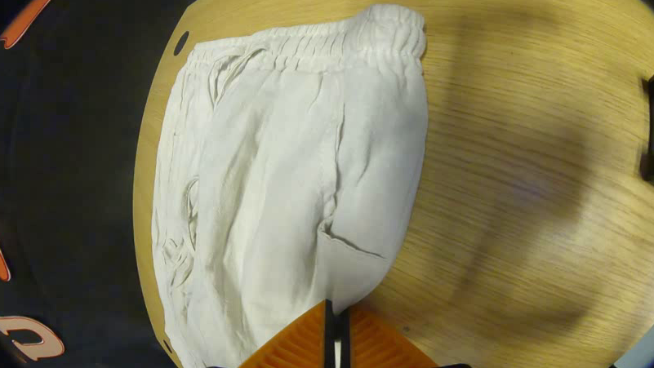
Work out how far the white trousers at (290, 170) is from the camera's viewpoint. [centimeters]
About 13.8 centimeters from the camera.
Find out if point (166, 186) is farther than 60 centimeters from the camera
No
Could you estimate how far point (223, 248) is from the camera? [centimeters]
Approximately 17.4 centimeters.
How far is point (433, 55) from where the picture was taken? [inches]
It's 4.2 inches away.
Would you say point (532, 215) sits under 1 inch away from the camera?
No
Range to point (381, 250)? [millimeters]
The camera is 117 millimeters from point (381, 250).
